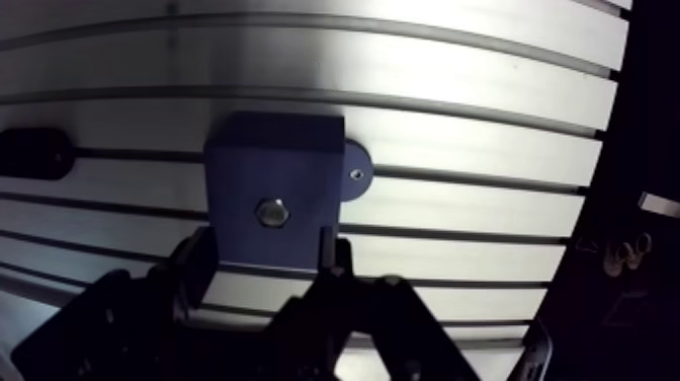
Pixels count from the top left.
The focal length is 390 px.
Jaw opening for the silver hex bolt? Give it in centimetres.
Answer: 1.9 cm
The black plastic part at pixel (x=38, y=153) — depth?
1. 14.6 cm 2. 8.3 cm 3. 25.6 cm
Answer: 3
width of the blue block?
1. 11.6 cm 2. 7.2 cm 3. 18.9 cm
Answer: 2
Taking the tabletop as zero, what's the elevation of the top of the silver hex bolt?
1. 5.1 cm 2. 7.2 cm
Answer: 2
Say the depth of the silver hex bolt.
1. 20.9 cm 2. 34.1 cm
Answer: 1
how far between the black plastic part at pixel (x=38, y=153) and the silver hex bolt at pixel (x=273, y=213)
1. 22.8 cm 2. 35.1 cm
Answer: 1
